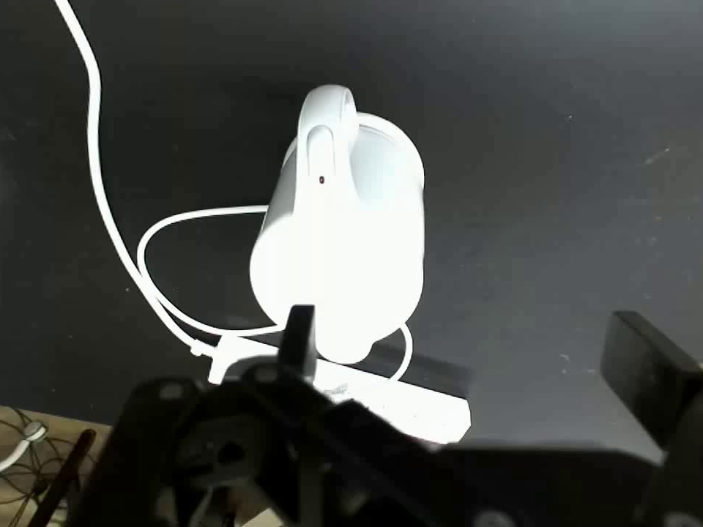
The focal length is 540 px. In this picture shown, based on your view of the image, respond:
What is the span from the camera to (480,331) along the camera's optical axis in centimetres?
62.7

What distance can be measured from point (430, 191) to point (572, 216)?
14.6 centimetres

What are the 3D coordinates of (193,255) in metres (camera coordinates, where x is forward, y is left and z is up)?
(0.591, 0.172, 0.008)

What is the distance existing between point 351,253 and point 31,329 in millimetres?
517

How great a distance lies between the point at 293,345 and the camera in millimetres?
133

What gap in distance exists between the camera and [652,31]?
0.437 meters

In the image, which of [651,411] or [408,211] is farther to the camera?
[408,211]

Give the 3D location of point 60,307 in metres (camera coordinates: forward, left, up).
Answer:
(0.645, 0.345, -0.053)

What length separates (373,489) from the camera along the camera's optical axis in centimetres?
7.9

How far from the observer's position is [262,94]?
487mm

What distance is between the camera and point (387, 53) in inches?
18.13

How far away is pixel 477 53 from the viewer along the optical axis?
1.495 ft

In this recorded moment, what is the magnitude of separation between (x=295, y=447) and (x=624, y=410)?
708 millimetres

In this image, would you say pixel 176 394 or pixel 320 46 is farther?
pixel 320 46

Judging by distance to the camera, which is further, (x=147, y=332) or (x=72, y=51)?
(x=147, y=332)

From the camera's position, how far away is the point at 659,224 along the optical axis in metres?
0.535

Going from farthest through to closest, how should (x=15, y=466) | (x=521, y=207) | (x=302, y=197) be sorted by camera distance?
(x=15, y=466) → (x=521, y=207) → (x=302, y=197)

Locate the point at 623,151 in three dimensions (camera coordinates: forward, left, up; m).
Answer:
(0.495, -0.253, 0.104)

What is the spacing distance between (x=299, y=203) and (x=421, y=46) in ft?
0.676

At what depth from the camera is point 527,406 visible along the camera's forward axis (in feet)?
2.271

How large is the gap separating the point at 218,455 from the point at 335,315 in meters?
0.248

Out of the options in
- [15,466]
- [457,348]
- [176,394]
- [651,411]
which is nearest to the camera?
[176,394]

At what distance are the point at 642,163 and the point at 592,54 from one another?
0.119 m
